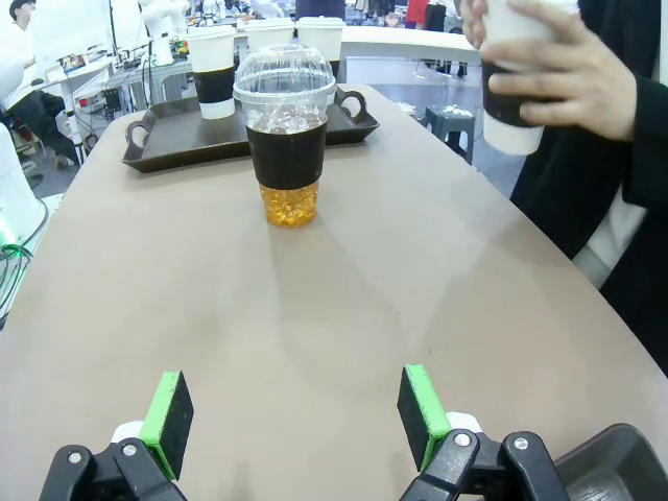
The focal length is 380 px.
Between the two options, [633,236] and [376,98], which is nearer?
[633,236]

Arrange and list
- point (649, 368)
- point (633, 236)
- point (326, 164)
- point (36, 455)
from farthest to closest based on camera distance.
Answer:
1. point (326, 164)
2. point (633, 236)
3. point (649, 368)
4. point (36, 455)

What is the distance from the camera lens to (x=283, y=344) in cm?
27.8

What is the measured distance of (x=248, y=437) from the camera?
219 mm

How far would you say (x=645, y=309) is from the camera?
1.026ft

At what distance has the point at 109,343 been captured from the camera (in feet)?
0.882

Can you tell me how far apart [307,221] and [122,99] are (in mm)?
2206

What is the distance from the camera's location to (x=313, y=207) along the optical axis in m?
0.392

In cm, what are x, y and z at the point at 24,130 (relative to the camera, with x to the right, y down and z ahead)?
(-302.8, -126.5, 264.1)

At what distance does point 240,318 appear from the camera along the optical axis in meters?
0.296

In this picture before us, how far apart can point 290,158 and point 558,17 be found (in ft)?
0.815

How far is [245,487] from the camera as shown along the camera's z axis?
7.62 inches

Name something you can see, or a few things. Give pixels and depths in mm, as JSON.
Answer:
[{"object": "dome-lidded cup", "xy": [283, 146], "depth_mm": 318}]

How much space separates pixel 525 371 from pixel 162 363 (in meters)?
0.276

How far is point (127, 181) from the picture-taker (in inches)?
18.83

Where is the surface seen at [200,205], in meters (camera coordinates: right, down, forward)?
(-0.158, -0.065, 0.426)

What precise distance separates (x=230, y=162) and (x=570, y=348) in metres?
0.470

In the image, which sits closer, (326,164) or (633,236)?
(633,236)
